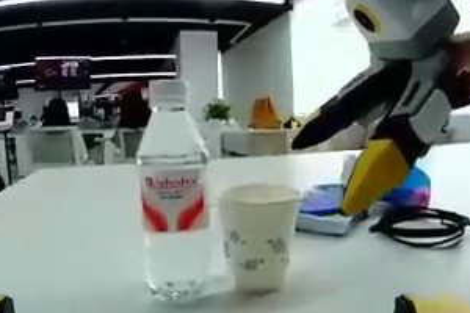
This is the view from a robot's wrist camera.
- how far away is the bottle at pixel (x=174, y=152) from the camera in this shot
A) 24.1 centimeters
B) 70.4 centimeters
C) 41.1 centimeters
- A) 24.1 centimeters
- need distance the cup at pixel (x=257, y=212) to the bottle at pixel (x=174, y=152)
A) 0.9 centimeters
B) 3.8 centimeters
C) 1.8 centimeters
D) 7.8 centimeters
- D) 7.8 centimeters
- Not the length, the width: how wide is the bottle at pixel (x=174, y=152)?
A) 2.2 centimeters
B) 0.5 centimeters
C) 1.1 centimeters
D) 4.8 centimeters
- D) 4.8 centimeters
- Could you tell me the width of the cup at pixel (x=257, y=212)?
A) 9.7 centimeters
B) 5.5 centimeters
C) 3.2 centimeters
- B) 5.5 centimeters
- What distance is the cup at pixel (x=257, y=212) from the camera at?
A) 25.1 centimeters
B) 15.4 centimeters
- A) 25.1 centimeters
